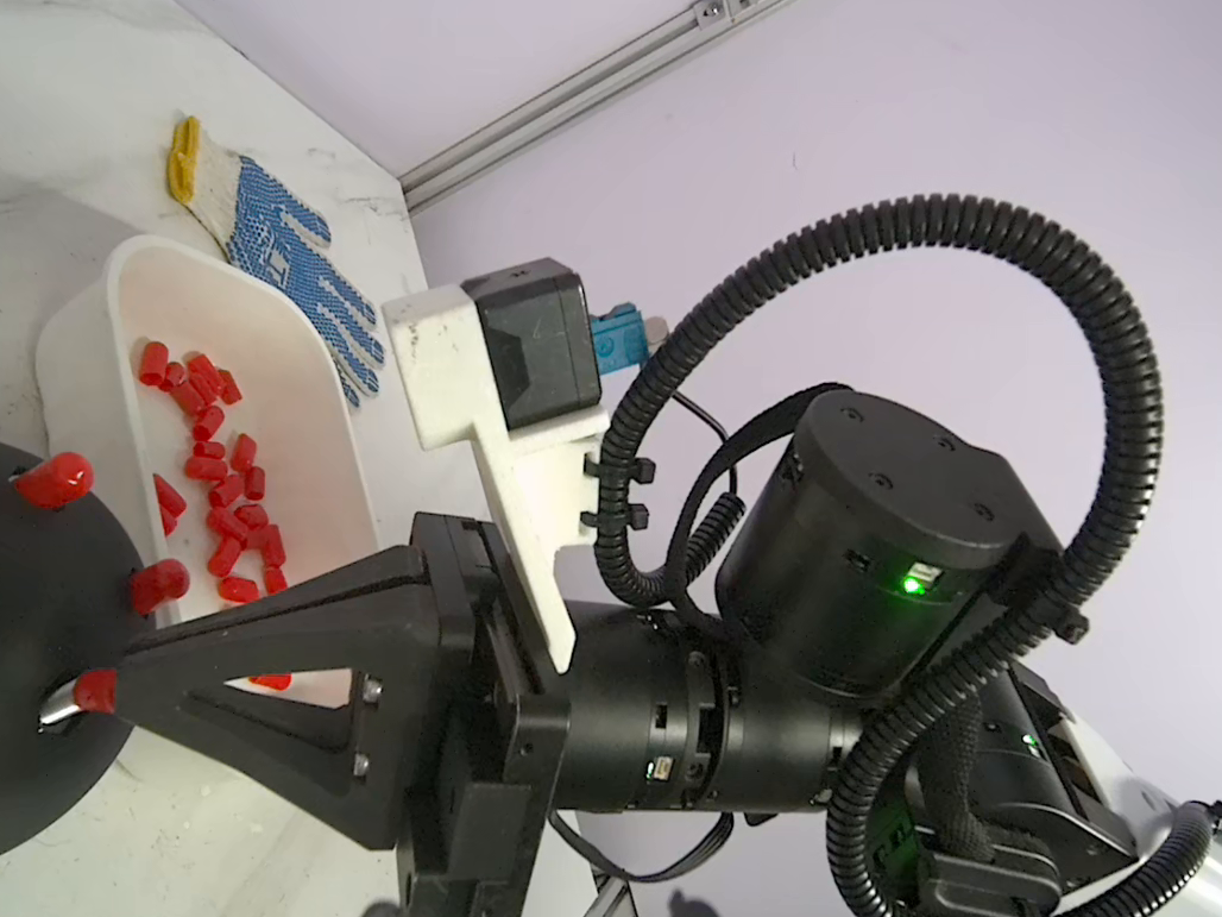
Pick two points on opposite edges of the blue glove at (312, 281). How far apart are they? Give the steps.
Actual size: about 16.9 cm
Endpoints: (237, 189), (381, 367)
Size in pixels = sqrt((381 - 237)^2 + (367 - 189)^2) = 229 px
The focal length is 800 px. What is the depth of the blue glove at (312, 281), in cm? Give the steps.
Depth = focal length * actual size / size in pixels = 800 * 16.9 / 229 = 59.0 cm
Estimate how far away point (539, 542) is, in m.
0.20
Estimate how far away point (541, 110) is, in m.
0.85
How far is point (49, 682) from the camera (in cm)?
21.0
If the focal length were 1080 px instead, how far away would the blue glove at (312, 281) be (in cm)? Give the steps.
Depth = focal length * actual size / size in pixels = 1080 * 16.9 / 229 = 79.7 cm
